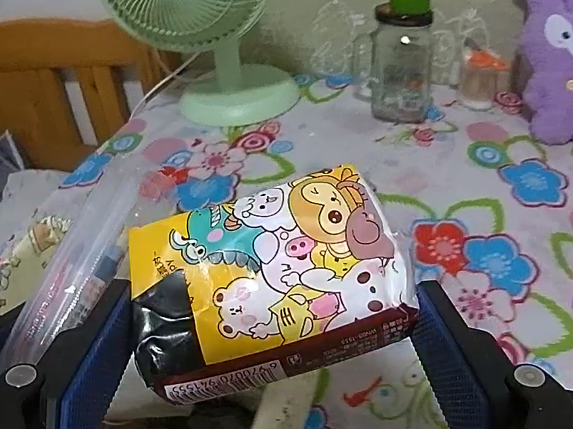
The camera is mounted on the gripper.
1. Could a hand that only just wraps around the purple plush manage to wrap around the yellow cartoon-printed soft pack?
yes
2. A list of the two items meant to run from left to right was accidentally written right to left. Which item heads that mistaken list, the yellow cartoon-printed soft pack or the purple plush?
the purple plush
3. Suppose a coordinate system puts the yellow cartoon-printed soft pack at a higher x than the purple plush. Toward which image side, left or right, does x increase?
left
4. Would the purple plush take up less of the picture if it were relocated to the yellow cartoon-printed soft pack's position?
no
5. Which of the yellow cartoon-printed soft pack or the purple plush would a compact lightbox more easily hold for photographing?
the yellow cartoon-printed soft pack
